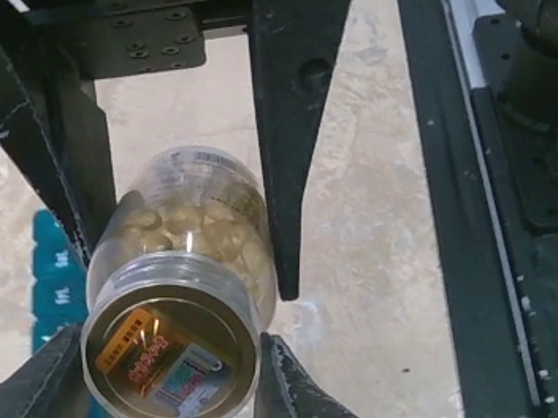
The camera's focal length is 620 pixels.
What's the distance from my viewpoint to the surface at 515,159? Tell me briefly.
About 41.3 centimeters.

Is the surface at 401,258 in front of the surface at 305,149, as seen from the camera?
no

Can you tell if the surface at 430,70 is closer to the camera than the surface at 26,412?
no

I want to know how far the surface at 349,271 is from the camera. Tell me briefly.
Depth: 38.7 centimeters.

